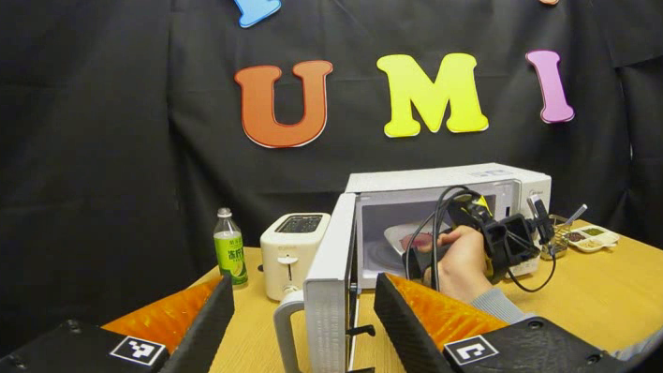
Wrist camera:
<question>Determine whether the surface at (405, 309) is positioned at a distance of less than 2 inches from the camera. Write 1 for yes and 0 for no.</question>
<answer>0</answer>
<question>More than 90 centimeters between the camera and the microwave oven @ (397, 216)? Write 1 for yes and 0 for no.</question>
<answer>0</answer>
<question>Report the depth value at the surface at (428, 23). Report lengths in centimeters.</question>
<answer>The z-distance from the camera to the surface at (428, 23) is 81.2 centimeters.</answer>
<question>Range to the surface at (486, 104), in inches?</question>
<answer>The distance from the camera to the surface at (486, 104) is 32.3 inches.</answer>
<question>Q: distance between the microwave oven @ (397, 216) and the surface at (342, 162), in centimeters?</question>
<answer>The Euclidean distance from the microwave oven @ (397, 216) to the surface at (342, 162) measures 38.1 centimeters.</answer>
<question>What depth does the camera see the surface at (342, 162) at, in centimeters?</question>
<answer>From the lens, the surface at (342, 162) is about 87.1 centimeters away.</answer>
